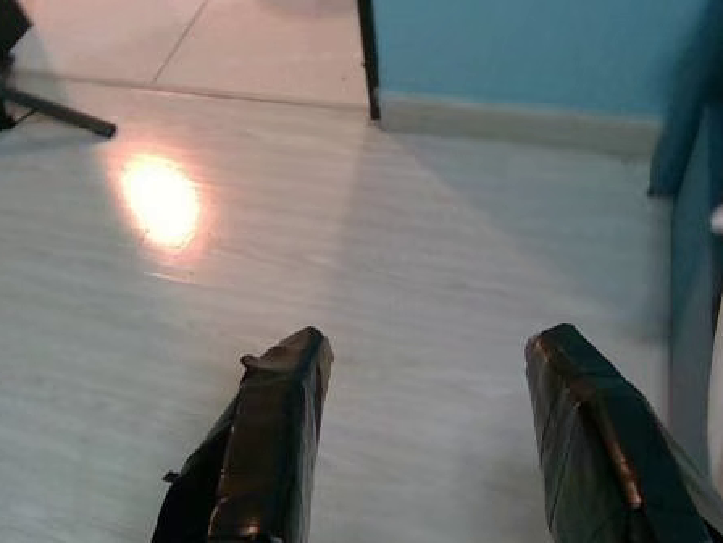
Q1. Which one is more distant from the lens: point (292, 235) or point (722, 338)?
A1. It would be point (292, 235).

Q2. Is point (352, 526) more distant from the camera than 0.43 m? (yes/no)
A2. yes

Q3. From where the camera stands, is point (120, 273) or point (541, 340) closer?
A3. It looks like point (541, 340) is nearer.

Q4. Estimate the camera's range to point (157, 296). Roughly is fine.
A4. Depth: 0.94 m.

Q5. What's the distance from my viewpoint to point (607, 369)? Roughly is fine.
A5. That's 0.09 m.

